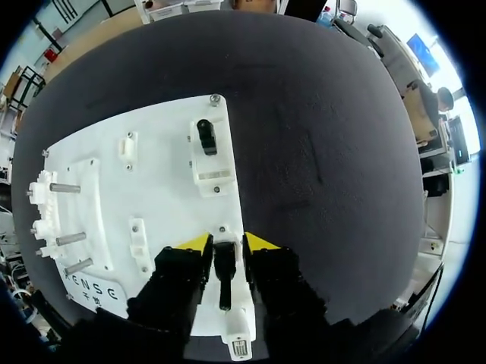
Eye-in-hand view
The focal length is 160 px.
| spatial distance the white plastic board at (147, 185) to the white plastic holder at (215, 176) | 6 cm. |
